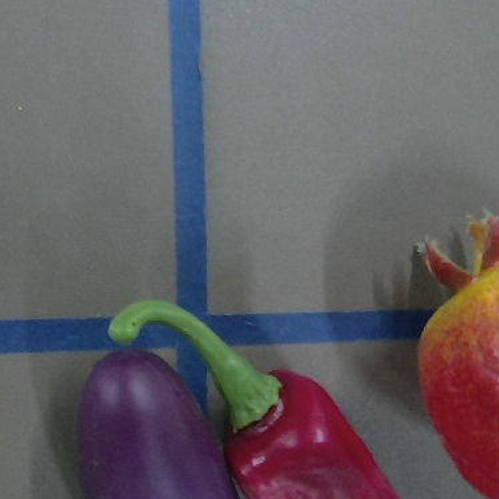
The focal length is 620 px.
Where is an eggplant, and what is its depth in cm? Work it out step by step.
Position in the image: (156, 480)
Endpoints: (78, 444), (217, 444)
Size in the image = 217 - 78 = 139 px
Physical size: about 3.7 cm
Distance from the camera = focal length * physical size / size in the image = 620 * 3.7 / 139 = 16.5 cm
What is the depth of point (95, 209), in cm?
19.0
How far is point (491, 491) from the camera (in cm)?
15.7
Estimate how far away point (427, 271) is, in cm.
20.7
